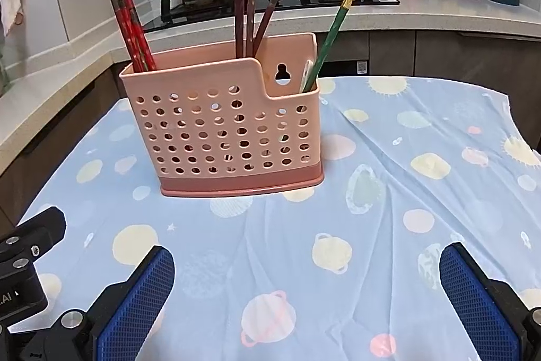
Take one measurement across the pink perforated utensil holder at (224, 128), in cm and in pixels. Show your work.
Physical size ≈ 15.9 cm
Opposite edges: (216, 43), (234, 195)
Size in the image = √((234 − 216)² + (195 − 43)²) = 153 px
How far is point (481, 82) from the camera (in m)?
0.82
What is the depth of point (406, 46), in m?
0.76
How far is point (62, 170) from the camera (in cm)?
39.7
